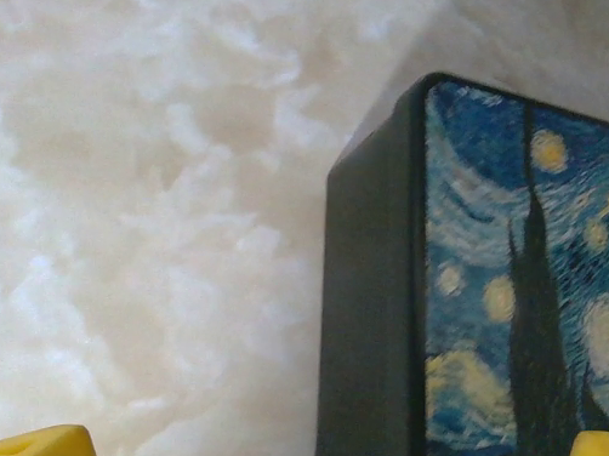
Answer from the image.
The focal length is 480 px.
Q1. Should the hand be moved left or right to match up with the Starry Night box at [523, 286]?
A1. Going by the photo, right.

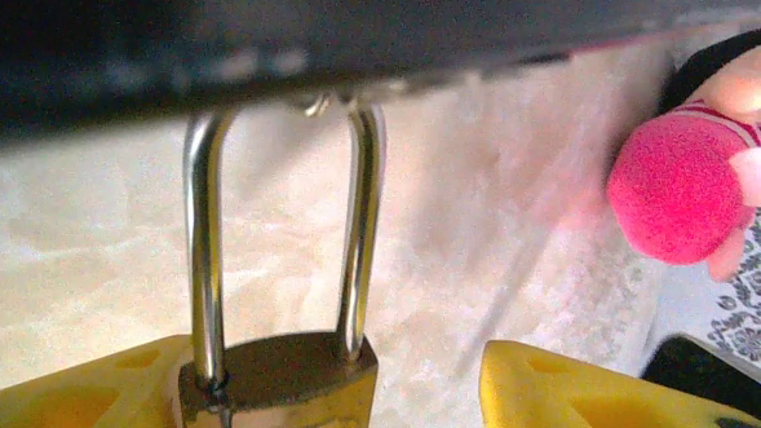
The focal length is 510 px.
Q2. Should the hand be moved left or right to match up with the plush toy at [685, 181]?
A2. Going by the photo, right.

